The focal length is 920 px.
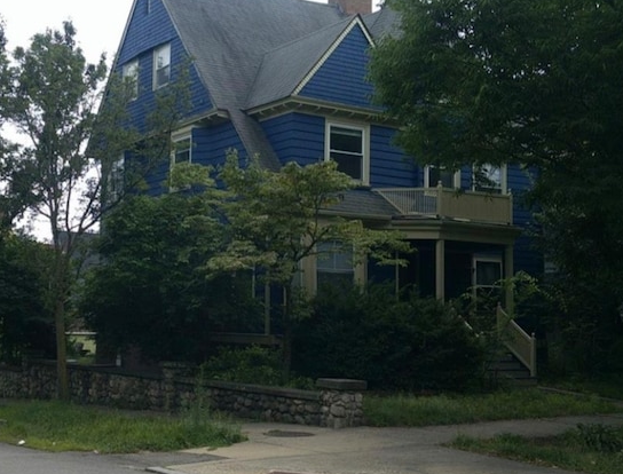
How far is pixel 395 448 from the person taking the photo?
1385cm

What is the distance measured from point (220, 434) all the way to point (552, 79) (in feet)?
24.3

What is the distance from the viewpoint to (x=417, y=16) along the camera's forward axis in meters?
14.5

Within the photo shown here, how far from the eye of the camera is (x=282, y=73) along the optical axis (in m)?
25.2

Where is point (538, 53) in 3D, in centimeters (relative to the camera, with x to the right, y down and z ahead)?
(337, -273, 1360)

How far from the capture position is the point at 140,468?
12.2 meters

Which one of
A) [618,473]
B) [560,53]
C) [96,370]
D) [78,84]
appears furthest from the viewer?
[96,370]

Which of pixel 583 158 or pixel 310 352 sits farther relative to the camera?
pixel 310 352

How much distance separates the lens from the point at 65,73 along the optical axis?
748 inches

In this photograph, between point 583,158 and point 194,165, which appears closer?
point 583,158

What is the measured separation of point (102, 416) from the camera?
17043 mm

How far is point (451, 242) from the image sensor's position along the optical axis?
2514 centimetres

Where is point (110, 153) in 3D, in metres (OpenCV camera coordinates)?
(-4.24, -1.75, 19.53)

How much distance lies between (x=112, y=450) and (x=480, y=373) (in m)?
9.41

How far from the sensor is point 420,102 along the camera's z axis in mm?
15432

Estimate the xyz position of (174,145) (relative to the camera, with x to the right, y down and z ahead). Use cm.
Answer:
(-308, -205, 2079)

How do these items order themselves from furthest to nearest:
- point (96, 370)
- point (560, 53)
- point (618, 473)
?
1. point (96, 370)
2. point (560, 53)
3. point (618, 473)

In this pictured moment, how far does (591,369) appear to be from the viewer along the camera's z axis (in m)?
23.4

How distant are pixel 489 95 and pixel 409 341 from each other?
289 inches

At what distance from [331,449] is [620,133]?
631 centimetres

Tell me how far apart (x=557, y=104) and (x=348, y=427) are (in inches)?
256

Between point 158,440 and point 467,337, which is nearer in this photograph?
point 158,440

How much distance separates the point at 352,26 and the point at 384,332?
9.38 metres
